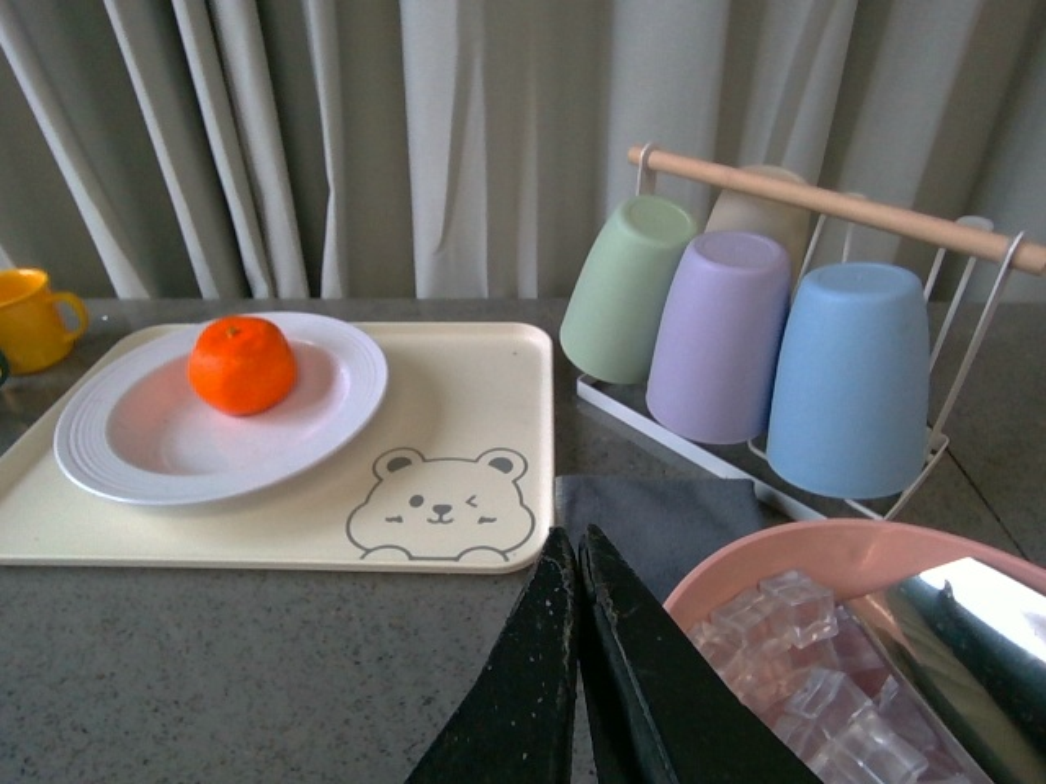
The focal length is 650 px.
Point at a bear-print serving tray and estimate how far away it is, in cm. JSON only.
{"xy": [442, 485], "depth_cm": 42.7}
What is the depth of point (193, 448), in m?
0.466
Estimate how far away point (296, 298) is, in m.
0.661
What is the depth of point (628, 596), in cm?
8.1
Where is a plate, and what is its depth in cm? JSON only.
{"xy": [136, 436], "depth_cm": 44.9}
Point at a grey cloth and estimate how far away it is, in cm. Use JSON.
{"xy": [666, 523], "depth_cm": 37.9}
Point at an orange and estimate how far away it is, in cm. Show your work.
Location: (241, 358)
Opposite edges: (242, 316), (242, 415)
Size in pixels = 415 − 316 = 99 px
Actual size ≈ 7.4 cm
Distance = focal length × actual size / size in pixels = 650 × 7.4 / 99 = 48.6 cm
